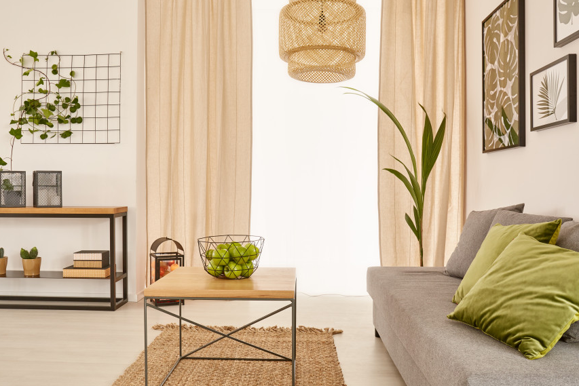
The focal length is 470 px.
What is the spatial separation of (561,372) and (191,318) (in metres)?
2.45

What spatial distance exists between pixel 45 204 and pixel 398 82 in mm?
2941

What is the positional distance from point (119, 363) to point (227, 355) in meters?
0.55

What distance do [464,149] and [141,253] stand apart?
9.04 feet

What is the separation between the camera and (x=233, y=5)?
12.8 ft

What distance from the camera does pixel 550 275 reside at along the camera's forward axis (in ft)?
5.06

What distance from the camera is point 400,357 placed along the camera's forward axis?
84.5 inches

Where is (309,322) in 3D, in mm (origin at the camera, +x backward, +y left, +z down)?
(-3183, -130, 868)

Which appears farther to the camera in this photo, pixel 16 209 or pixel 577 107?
pixel 16 209

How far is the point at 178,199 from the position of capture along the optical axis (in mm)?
3921

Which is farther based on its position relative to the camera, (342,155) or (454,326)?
(342,155)

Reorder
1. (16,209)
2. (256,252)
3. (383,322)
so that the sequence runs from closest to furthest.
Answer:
(256,252)
(383,322)
(16,209)

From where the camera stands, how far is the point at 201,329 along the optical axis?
117 inches

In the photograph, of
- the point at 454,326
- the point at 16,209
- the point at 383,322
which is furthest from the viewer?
the point at 16,209

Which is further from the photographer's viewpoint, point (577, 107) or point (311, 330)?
point (311, 330)

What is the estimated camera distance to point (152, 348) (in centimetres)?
261

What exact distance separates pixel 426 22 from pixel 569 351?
9.85 ft

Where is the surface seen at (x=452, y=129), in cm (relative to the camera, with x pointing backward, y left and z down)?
(-384, -130, -51)

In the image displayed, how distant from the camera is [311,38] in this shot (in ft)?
8.31

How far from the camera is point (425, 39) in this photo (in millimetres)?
3827

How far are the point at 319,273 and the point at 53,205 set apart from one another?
2.19 meters

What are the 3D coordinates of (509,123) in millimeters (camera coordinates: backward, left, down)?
(-2934, -1341, -423)

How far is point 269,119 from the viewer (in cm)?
404
